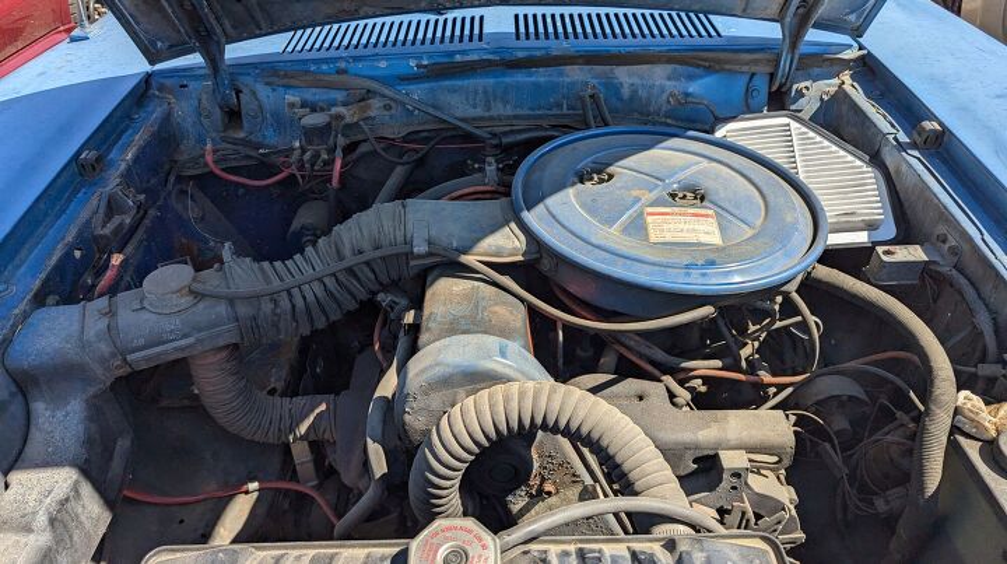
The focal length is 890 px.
**Question:** Which one is farther, camera-wise: the red wire @ (235, 491) or the cowl vent louver @ (508, 32)? Reply in plain English.
**Answer:** Farther: the cowl vent louver

**Question:** Which spans more at its longest, the round air cleaner housing or the cowl vent louver @ (508, 32)? Reply in plain English.
**Answer:** The cowl vent louver.

